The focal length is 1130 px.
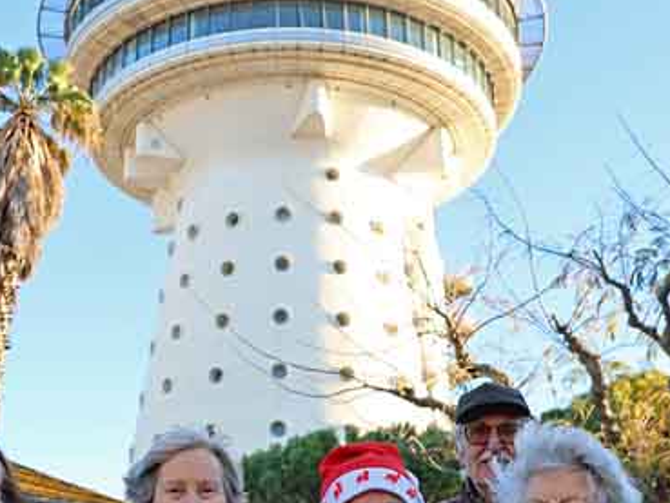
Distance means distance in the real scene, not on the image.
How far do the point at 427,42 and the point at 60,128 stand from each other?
46.9 ft

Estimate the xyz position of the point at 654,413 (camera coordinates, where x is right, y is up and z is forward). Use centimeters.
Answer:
(352, -180, 1302)

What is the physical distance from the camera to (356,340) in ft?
100

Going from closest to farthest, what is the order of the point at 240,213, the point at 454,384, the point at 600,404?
the point at 600,404
the point at 454,384
the point at 240,213

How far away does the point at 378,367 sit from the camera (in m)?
31.1

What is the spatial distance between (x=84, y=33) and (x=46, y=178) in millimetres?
13237

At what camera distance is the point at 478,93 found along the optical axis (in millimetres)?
35188

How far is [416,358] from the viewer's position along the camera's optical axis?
3107cm

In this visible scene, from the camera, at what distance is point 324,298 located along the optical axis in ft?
100.0

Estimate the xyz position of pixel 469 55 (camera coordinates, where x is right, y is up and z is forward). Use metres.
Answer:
(4.09, 6.06, 35.65)

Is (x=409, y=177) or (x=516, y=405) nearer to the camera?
(x=516, y=405)

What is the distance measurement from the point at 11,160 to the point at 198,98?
1189 cm

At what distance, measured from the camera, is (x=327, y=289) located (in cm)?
3070

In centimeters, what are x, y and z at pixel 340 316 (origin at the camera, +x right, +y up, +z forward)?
(12, -176, 3049)

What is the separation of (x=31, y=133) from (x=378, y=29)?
13501 millimetres

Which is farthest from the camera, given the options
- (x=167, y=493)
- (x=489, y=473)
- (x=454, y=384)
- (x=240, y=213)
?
(x=240, y=213)

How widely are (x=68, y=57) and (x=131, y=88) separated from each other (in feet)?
15.9

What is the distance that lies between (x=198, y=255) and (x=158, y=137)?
14.6 feet

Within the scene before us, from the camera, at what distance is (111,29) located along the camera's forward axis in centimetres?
3351

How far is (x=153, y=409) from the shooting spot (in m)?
30.8

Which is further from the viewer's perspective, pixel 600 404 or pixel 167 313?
pixel 167 313

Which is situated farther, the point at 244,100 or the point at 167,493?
the point at 244,100

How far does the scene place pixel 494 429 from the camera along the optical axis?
4.41 meters
